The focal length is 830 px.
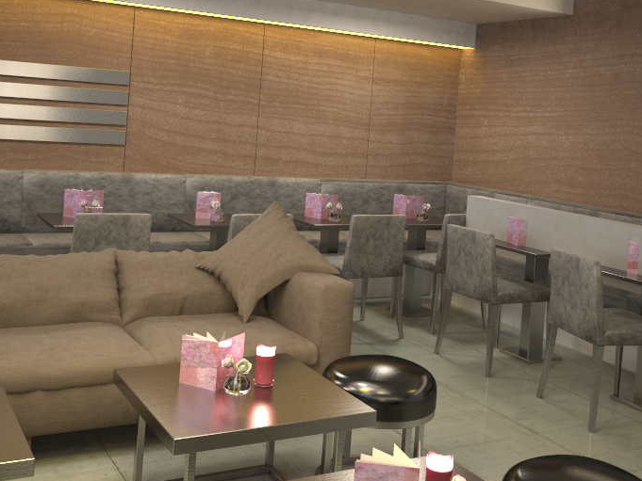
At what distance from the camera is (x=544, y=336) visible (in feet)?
17.8

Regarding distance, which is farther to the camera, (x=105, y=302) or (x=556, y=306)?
(x=556, y=306)

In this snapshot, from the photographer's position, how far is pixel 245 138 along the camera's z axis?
6.12 metres

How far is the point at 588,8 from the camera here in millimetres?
5604

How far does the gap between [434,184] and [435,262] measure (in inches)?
60.5

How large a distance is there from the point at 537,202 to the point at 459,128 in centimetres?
131

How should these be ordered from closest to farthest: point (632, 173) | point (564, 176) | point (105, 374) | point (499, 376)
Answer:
point (105, 374), point (499, 376), point (632, 173), point (564, 176)

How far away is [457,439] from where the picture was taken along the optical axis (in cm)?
365

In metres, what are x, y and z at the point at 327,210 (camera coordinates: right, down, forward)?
(0.04, -0.20, 5.50)

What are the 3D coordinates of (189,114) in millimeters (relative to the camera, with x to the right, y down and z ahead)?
(-929, -894, 5888)

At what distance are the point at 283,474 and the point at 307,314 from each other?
68 centimetres

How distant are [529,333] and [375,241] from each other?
3.41 feet

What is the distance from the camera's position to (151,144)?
5798 millimetres

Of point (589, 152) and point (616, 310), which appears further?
point (589, 152)

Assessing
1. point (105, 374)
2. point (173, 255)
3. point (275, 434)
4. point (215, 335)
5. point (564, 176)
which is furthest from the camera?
point (564, 176)

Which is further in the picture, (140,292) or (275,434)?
(140,292)

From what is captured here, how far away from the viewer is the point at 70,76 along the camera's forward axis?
545cm

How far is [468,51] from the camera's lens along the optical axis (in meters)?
6.81

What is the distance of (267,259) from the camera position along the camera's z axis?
376 cm

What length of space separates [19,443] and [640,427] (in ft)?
9.15

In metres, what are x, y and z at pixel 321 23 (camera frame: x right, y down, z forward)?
(0.00, -1.61, 6.04)

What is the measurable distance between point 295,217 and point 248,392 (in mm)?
2731

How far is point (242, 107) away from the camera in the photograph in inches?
239
